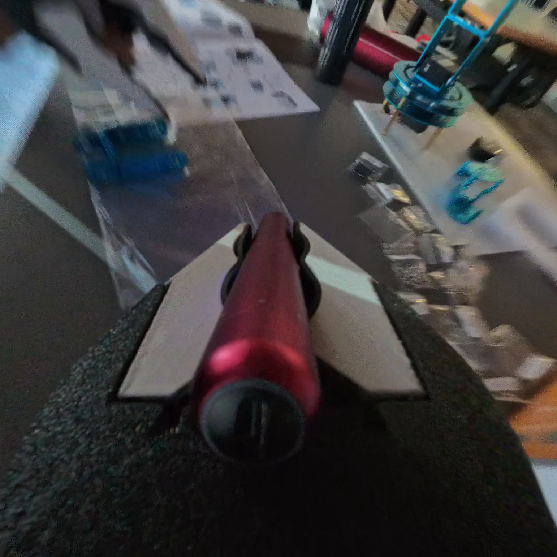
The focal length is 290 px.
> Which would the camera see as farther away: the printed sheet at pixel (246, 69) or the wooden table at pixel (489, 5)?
The more distant is the wooden table.
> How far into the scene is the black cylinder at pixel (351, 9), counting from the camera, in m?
The camera is 0.403m from the black cylinder at pixel (351, 9).
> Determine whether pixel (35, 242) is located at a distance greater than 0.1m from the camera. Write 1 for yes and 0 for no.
1
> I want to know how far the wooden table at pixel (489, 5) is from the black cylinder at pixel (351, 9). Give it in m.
Around 1.630m.
